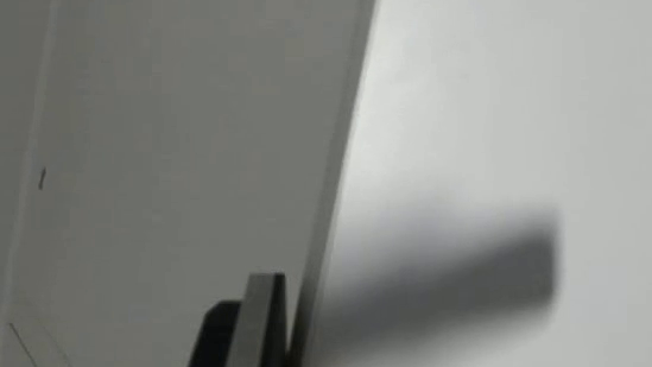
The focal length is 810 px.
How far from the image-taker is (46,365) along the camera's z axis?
0.345 m

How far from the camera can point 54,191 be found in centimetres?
36.3

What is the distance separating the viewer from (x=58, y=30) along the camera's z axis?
389 millimetres

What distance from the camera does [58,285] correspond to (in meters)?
0.342

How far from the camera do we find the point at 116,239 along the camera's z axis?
286mm

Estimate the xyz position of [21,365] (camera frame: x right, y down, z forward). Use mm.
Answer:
(-140, 84, 377)

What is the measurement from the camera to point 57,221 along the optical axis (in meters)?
0.353

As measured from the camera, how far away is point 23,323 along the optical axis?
38.4 cm

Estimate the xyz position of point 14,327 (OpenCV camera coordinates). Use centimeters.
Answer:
(-15.0, 6.9, 39.6)

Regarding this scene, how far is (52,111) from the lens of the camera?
1.251 ft

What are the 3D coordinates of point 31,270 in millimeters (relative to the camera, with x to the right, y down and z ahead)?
(-137, 40, 382)

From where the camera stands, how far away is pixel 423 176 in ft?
0.525
